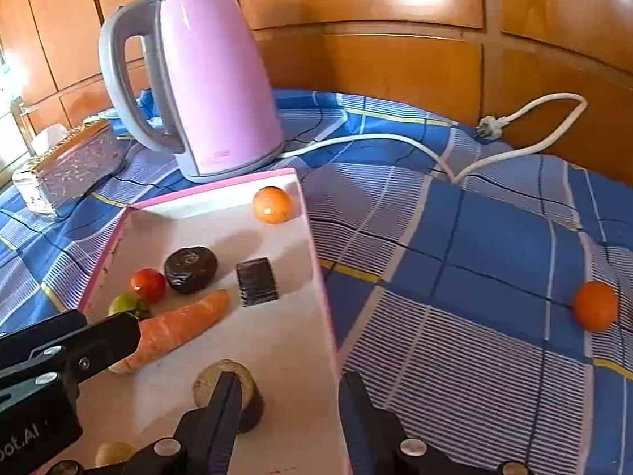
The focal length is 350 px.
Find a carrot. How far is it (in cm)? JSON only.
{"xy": [162, 333], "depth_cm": 21.2}
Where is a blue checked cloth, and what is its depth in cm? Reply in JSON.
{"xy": [452, 287], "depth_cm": 23.9}
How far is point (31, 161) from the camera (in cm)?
40.3
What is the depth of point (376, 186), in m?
0.333
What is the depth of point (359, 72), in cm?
42.3
